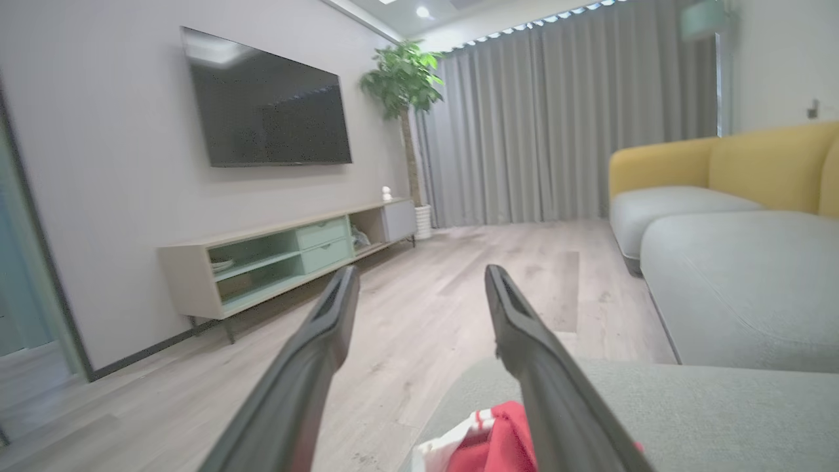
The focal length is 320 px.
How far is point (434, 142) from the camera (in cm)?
386.9
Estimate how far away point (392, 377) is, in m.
1.113
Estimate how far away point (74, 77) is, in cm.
128.9
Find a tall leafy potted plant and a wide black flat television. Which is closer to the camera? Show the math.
Tall leafy potted plant: at (401, 78), depth: about 295.5 cm
Wide black flat television: at (269, 109), depth: about 201.4 cm
Depths: 201.4 < 295.5
Closer: wide black flat television
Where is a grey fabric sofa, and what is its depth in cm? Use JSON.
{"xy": [741, 288], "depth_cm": 62.1}
